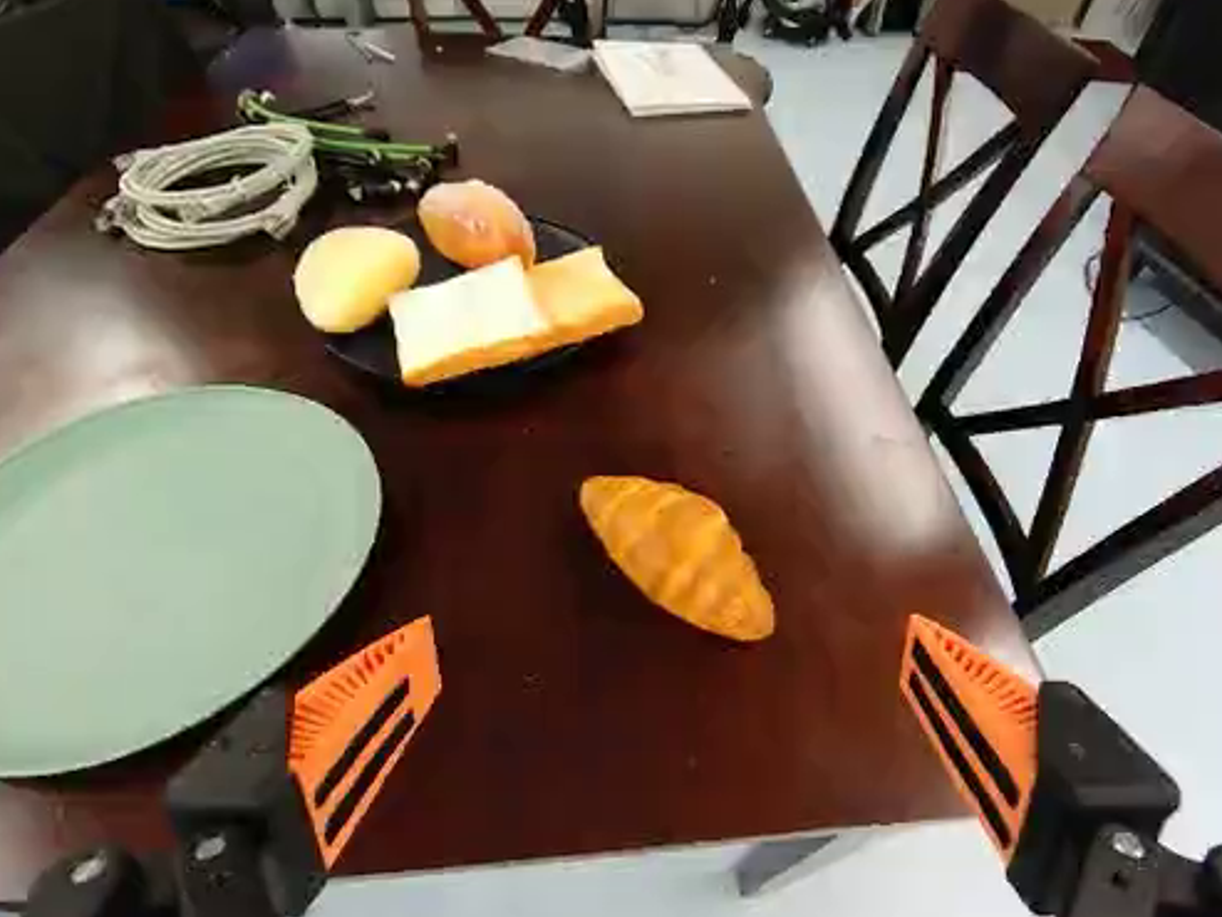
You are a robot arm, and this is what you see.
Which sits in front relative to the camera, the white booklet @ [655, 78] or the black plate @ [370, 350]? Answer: The black plate.
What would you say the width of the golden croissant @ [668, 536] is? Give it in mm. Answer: 63 millimetres.
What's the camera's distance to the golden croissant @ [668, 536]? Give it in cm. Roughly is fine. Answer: 33 centimetres.
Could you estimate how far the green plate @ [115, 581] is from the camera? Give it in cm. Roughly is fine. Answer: 33 centimetres.
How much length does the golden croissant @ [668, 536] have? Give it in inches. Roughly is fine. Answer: 5 inches.
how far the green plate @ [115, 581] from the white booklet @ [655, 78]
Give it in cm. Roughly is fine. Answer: 87 centimetres.
